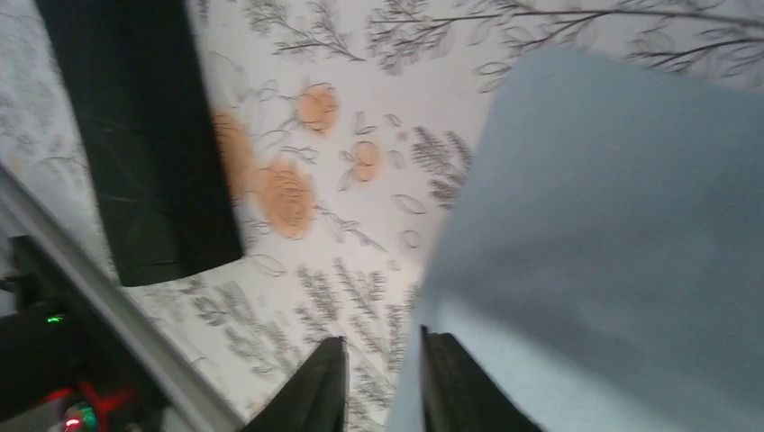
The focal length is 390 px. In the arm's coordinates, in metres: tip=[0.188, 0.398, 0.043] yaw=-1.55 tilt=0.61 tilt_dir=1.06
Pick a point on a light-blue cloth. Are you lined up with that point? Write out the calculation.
Light-blue cloth: at (593, 287)
Spot straight below the gripper: (447, 311)
Error right in the image ≈ 0.040 m
Error up in the image ≈ 0.015 m
Image right, in the arm's axes = (cos(yaw), sin(yaw)) = (cos(-1.55), sin(-1.55)) = (0.021, -1.000)
Image up, in the arm's axes = (-sin(yaw), cos(yaw)) = (1.000, 0.021)
Move = error right × image right + error up × image up = 0.040 × (0.021, -1.000) + 0.015 × (1.000, 0.021) = (0.016, -0.040) m
Goal = tip + move = (0.188, 0.398) + (0.016, -0.040) = (0.204, 0.358) m
Distance to move = √(0.016² + (-0.040)²) = 0.043 m
Lined up (within 0.02 m)? 0.043 ≥ 0.02, so no
